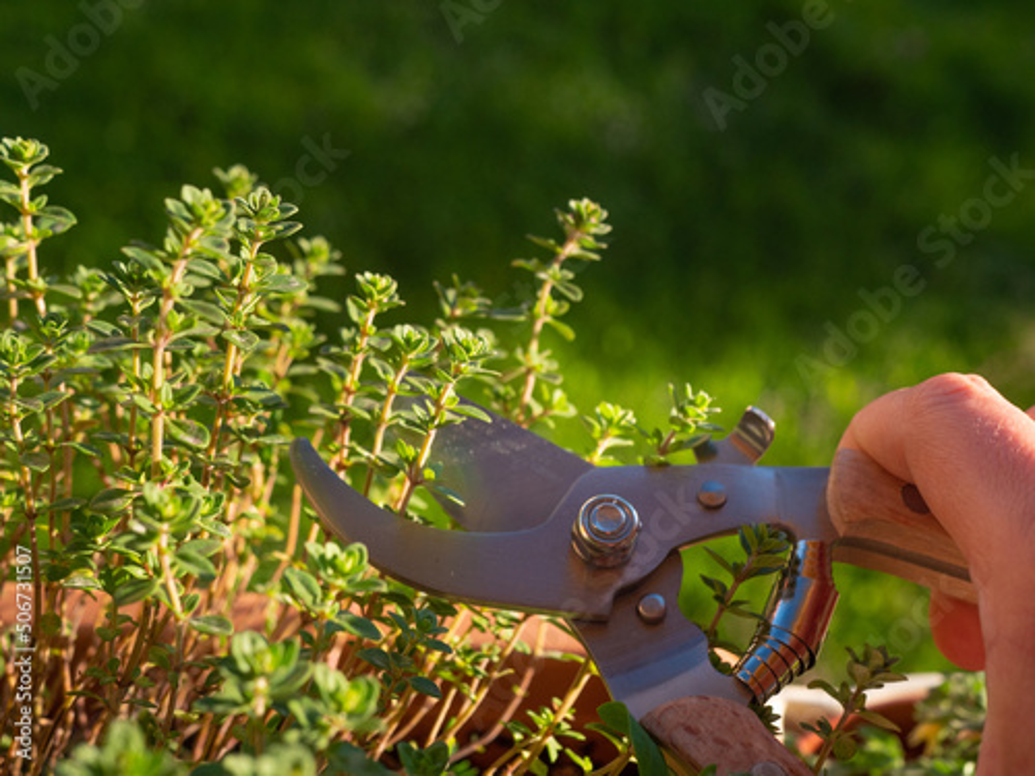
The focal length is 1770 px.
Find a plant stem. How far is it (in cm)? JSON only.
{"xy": [162, 348], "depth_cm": 32.6}
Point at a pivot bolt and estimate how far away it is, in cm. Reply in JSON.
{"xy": [605, 530], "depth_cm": 35.4}
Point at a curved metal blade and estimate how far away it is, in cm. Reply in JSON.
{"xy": [458, 551], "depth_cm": 35.2}
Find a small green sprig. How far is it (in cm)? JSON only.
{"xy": [551, 307], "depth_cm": 40.4}
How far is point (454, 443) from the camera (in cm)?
38.3
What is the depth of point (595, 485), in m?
0.37
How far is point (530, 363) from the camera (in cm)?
40.9
